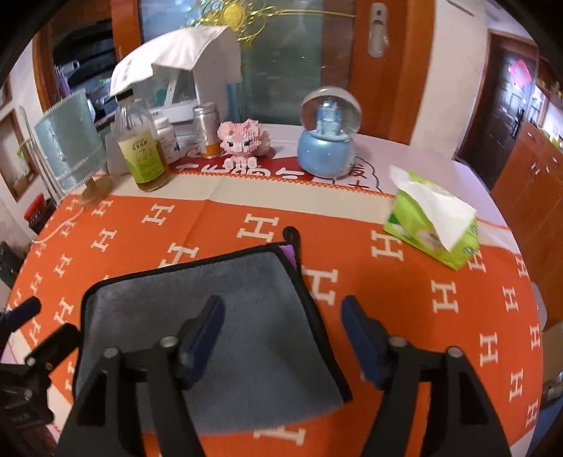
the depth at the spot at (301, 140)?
33.2 cm

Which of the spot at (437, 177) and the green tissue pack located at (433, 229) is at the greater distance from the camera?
the spot at (437, 177)

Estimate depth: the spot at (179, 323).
19.0 cm

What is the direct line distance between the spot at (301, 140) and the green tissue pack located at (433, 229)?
24.6 cm

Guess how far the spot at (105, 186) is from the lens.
34.6 cm

